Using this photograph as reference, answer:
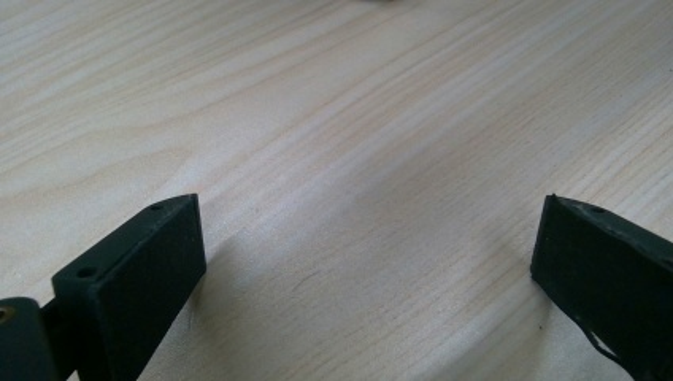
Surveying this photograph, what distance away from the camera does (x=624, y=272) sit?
64 millimetres

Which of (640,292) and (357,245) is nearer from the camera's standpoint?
(640,292)

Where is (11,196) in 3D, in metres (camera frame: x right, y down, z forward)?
(-0.104, 0.002, 0.110)

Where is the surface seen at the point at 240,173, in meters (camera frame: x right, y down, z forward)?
(-0.031, -0.006, 0.112)

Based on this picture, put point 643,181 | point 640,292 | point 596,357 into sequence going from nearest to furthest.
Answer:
point 640,292, point 596,357, point 643,181

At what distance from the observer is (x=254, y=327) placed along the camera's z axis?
9.2cm

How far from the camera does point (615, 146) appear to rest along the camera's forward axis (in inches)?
4.49

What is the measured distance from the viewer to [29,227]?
0.10 meters

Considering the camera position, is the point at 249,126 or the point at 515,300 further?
the point at 249,126

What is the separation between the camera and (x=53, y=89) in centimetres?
12.9

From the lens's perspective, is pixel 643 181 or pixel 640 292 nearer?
pixel 640 292

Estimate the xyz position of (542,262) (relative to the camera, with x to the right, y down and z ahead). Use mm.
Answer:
(52, 18, 86)

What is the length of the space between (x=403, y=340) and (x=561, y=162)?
77mm

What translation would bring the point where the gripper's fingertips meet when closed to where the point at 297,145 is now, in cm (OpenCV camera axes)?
(-2.3, -2.3, 0.3)

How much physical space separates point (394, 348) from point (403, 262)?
23 millimetres

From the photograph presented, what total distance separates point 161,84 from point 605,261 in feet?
0.47

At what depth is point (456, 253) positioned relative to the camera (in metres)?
0.10

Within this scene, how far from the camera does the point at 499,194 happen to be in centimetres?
10.7

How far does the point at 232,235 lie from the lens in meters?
0.10

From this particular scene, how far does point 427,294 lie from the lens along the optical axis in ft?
0.31

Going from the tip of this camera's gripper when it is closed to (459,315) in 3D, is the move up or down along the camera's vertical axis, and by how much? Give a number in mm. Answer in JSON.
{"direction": "down", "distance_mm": 26}

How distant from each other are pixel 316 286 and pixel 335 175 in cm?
3.5

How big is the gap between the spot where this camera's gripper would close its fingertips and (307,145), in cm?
3.0

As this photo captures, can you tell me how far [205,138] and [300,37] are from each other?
5.8 cm

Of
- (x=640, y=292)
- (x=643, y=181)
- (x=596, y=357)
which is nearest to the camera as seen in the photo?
(x=640, y=292)

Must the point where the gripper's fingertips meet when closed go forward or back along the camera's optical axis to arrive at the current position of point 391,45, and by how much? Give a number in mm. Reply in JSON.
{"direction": "forward", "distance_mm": 23}

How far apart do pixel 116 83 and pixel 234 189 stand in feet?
0.22
